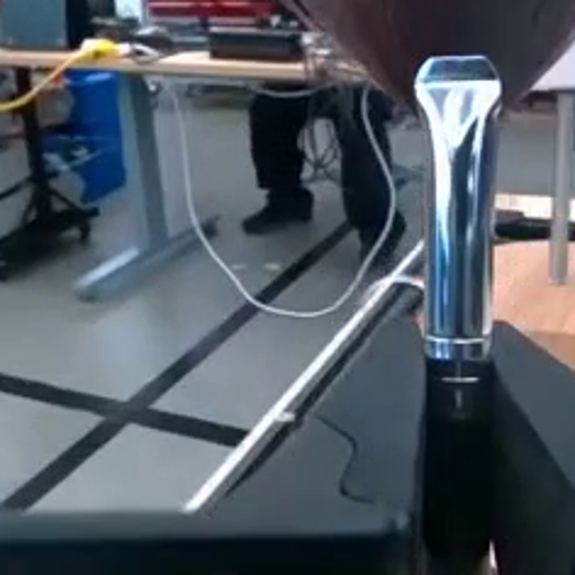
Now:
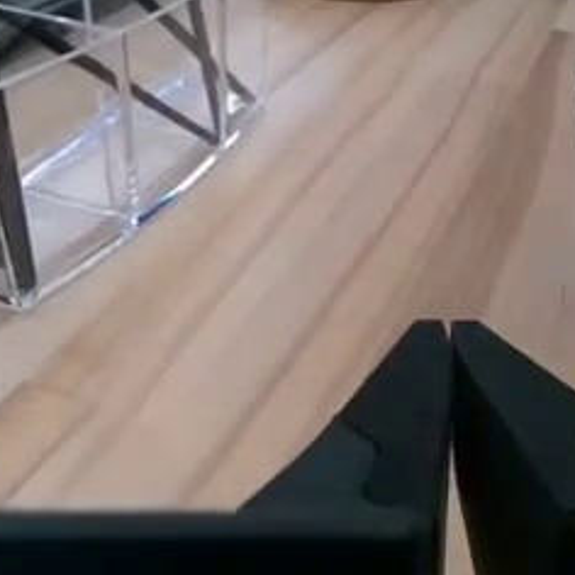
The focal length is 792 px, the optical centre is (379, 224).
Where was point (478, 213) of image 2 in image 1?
out of view
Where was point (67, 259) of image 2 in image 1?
out of view
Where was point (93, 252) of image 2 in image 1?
out of view
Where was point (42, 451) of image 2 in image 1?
out of view
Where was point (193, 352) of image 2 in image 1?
out of view
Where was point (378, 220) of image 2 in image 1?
out of view
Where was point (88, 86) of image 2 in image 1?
out of view
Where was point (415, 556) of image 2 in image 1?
on the gripper
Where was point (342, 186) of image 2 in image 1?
out of view
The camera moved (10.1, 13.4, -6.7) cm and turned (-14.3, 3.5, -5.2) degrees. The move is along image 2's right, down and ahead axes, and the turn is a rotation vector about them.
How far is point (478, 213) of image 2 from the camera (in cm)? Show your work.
Match in image 1: out of view, so can't triangulate
Depth by eye ≈ 32.5 cm
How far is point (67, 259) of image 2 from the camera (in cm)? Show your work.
Match in image 1: out of view, so can't triangulate
Depth by eye ≈ 27.9 cm
